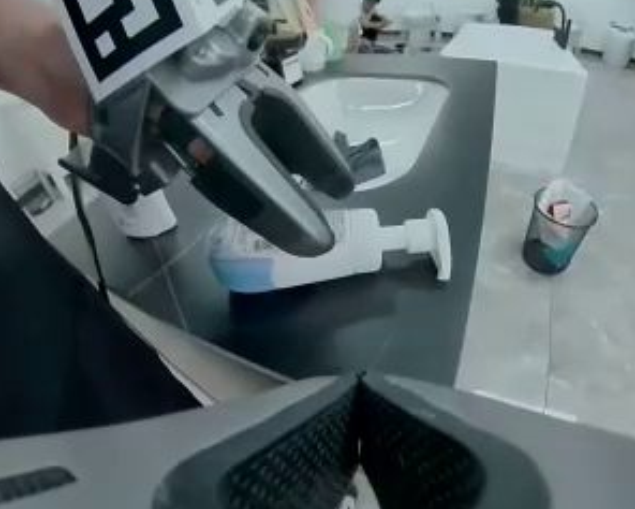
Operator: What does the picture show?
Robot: A gripper is held over a white pump bottle on a dark countertop next to a white sink, with a small bin on the floor nearby.
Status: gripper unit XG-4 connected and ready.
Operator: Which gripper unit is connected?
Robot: The connected gripper unit is XG-4.
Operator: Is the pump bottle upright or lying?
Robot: Lying
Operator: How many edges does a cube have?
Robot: Twelve edges
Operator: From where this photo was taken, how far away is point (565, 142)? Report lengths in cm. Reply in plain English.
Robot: I'd say 133.7 cm.
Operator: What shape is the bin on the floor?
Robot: Round, tapering towards the base
